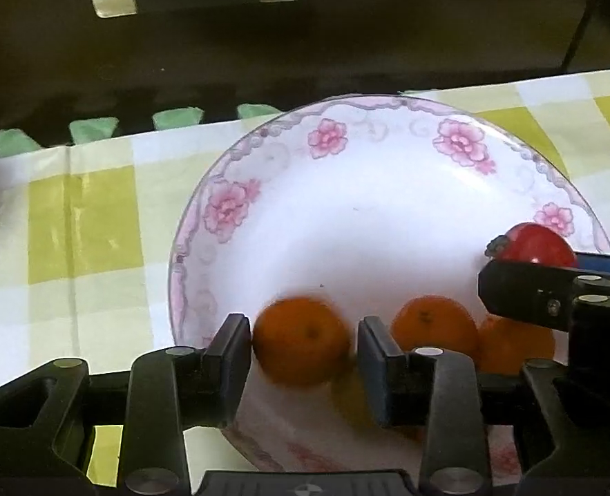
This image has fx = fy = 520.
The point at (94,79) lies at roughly 23.5cm from the camera.
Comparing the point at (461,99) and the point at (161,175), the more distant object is the point at (461,99).
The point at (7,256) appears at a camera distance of 21.0cm.
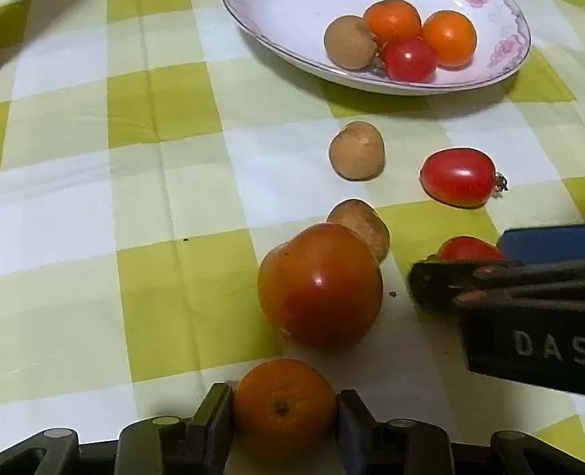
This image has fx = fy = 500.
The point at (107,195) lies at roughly 20.7cm from the camera.
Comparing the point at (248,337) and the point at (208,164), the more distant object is the point at (208,164).
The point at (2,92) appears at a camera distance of 23.9cm.
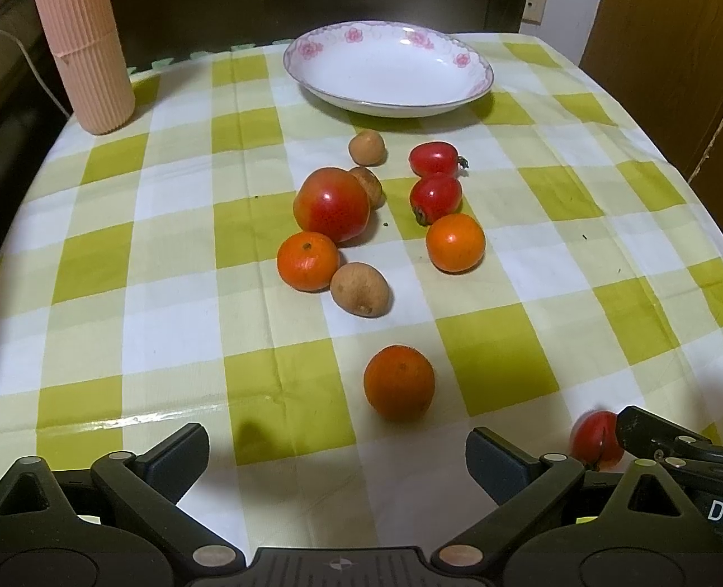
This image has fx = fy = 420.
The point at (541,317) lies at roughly 22.6cm from the camera.
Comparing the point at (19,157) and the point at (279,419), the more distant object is the point at (19,157).
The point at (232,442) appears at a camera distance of 17.5cm.
